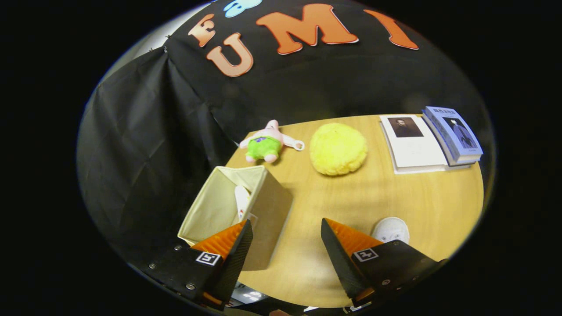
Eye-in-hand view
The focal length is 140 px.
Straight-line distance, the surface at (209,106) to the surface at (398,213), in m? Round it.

The distance separating the surface at (209,106) and the surface at (398,213) is roughly 1.29 m.

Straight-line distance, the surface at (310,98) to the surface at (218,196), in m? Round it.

The distance separating the surface at (310,98) and the surface at (218,196) is roughly 0.67 m.

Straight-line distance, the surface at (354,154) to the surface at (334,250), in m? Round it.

The distance separating the surface at (354,154) and the surface at (334,250) is roughly 0.30 m.

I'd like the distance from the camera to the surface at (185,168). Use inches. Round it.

The surface at (185,168) has a depth from the camera of 34 in.

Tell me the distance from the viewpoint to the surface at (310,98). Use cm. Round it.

The distance from the camera to the surface at (310,98) is 68 cm.

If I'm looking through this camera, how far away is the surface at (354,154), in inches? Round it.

From the viewpoint of this photo, the surface at (354,154) is 13 in away.

